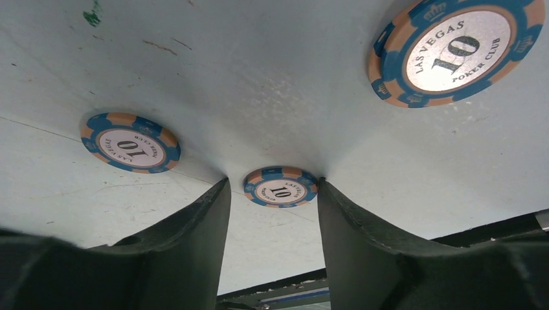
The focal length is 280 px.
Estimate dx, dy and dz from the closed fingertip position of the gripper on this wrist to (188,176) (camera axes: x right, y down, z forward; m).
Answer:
(-0.045, -0.006, -0.004)

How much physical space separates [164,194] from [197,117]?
0.073 meters

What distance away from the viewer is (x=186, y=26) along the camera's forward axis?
78mm

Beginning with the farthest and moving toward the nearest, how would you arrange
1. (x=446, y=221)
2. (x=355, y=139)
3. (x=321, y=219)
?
1. (x=446, y=221)
2. (x=321, y=219)
3. (x=355, y=139)

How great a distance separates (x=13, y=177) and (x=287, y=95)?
155 millimetres

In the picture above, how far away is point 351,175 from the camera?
0.144 meters

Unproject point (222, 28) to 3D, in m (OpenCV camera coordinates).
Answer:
(-0.015, -0.036, 0.079)

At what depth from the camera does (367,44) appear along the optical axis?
0.271 ft

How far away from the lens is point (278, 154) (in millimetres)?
128

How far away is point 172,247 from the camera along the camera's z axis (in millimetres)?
67

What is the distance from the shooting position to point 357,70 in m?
0.090

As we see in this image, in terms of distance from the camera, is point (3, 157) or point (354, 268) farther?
point (3, 157)

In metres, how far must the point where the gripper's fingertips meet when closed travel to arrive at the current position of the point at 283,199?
0.014

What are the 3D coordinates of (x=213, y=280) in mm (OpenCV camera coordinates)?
(-25, 50, 109)

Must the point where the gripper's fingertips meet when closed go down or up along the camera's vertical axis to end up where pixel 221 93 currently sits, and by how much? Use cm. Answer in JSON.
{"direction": "up", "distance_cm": 3.9}

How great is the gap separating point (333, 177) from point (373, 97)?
56 mm

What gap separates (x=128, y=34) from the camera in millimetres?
80

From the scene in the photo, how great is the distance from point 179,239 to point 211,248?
0.033 meters

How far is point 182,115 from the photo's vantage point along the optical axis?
108 mm

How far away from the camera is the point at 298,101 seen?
10.1cm

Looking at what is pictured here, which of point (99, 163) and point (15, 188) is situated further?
point (15, 188)

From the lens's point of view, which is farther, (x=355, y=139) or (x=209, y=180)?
(x=209, y=180)

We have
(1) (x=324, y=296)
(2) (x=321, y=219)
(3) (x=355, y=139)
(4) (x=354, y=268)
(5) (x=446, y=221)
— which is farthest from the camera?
(1) (x=324, y=296)

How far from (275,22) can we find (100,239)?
233 mm

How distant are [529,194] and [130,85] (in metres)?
0.213

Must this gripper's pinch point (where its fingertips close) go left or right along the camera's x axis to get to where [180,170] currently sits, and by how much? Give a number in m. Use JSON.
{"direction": "left", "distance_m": 0.047}

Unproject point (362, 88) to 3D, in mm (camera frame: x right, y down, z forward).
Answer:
(30, -23, 96)
